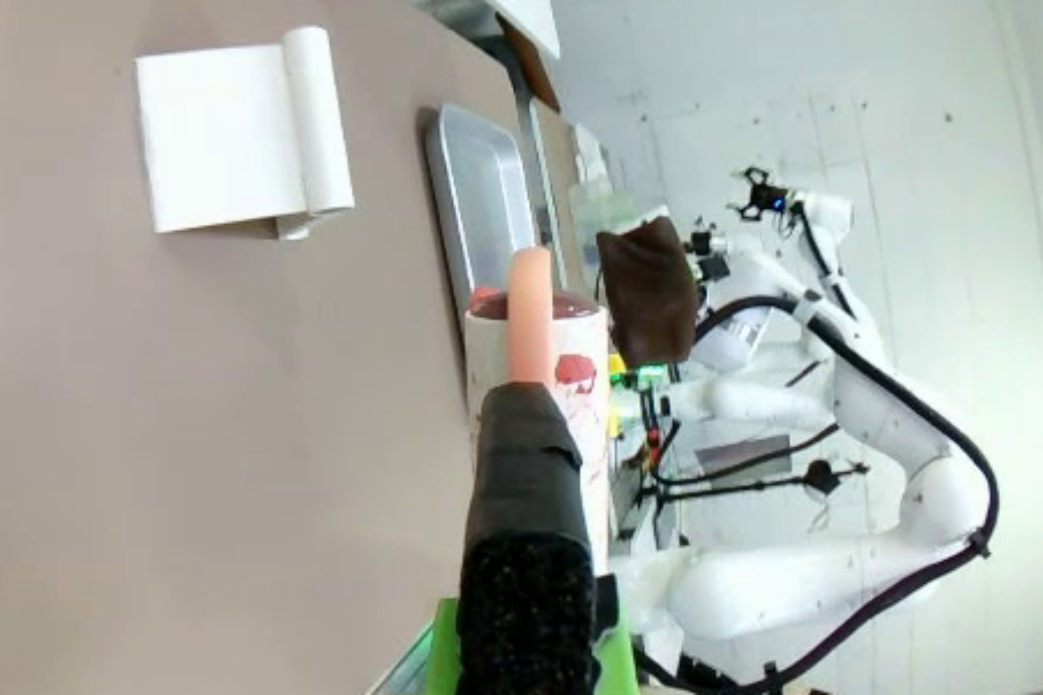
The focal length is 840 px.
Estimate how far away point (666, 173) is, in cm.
364.8
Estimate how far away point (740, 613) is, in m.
0.97
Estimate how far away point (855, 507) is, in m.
3.46
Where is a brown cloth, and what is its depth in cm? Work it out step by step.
Location: (643, 263)
Edges: (639, 225), (664, 361)
Size in the image = √((664 − 639)² + (361 − 225)²) = 138 px
Physical size ≈ 15.2 cm
Depth = focal length × physical size / size in the image = 840 × 15.2 / 138 = 92.5 cm
